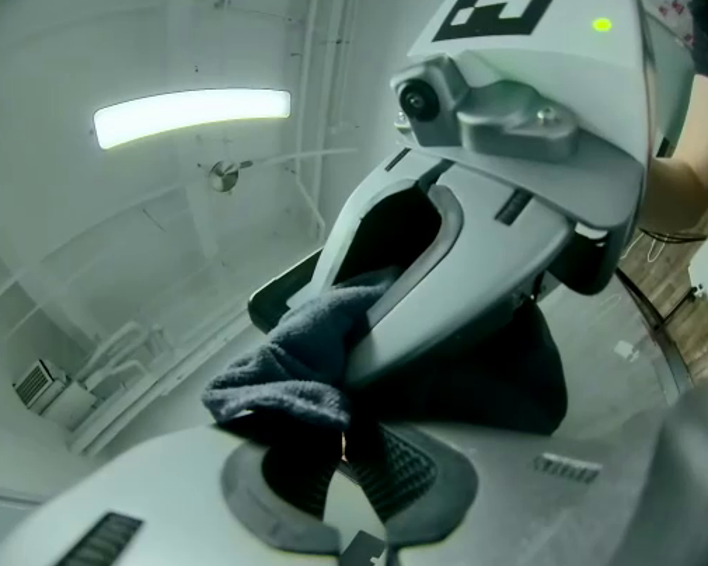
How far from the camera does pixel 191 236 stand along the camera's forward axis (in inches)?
59.92

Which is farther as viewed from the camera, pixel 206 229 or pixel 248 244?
pixel 248 244

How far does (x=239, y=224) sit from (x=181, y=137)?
0.95 meters

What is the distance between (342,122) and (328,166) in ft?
1.97

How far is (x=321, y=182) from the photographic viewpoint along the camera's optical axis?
104.79 inches

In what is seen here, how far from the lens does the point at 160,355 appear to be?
1.16 m

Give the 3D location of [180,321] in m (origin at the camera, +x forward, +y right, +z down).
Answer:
(1.538, -1.561, 0.329)

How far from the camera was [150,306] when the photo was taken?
1345 millimetres

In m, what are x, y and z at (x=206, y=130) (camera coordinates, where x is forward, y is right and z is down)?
(1.241, -1.114, -1.211)

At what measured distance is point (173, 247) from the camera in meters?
1.41

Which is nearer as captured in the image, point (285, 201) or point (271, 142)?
point (271, 142)

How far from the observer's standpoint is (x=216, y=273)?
6.120 feet

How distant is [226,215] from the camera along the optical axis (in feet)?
5.73

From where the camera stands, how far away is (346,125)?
6.758 ft

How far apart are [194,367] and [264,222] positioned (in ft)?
5.30

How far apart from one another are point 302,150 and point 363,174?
77.5 centimetres

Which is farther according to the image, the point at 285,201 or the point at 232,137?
the point at 285,201
